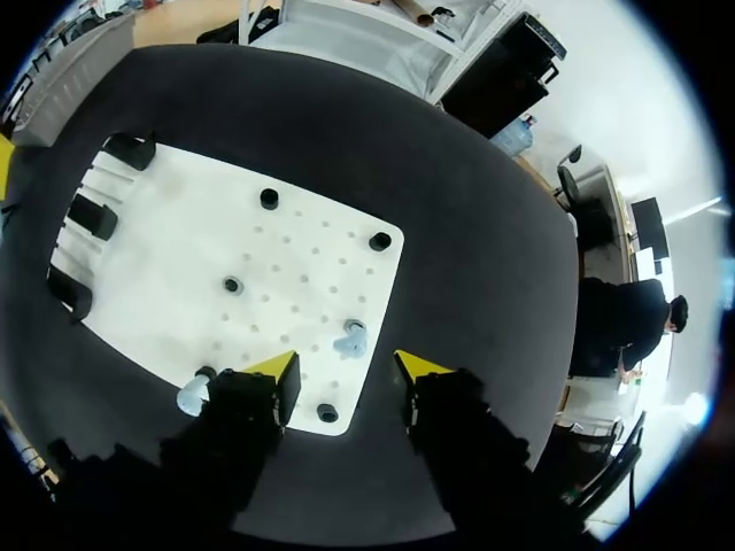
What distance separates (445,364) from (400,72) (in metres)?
1.547

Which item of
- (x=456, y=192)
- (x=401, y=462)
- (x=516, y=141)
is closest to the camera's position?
(x=401, y=462)

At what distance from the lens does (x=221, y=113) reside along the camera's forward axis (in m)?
0.158

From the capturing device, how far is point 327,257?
6.34 inches

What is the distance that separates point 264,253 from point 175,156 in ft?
0.372

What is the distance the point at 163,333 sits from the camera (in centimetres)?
11.9

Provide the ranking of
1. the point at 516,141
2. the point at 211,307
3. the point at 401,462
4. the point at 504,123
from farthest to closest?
the point at 516,141 > the point at 504,123 > the point at 401,462 > the point at 211,307

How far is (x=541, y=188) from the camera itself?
0.290m

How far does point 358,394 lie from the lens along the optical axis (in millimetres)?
152

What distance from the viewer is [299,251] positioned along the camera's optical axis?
0.512ft

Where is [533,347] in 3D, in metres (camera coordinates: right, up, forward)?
(0.218, -0.097, 0.223)

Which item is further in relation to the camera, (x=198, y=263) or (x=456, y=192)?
(x=456, y=192)

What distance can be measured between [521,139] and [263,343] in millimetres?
1645

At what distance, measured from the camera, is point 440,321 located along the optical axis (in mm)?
185

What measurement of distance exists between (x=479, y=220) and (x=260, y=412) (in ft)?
0.791

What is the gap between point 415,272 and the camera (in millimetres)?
185

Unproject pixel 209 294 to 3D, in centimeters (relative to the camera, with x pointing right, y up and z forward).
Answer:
(-9.0, -1.7, 13.4)

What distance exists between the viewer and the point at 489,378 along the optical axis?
7.63 inches

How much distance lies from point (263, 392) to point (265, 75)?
0.269 m

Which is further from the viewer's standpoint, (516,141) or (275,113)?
(516,141)

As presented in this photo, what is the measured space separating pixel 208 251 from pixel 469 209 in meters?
0.229

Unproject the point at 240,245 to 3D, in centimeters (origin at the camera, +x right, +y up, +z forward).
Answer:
(-7.3, 1.5, 14.5)

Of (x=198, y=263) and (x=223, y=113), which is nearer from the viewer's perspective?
(x=198, y=263)
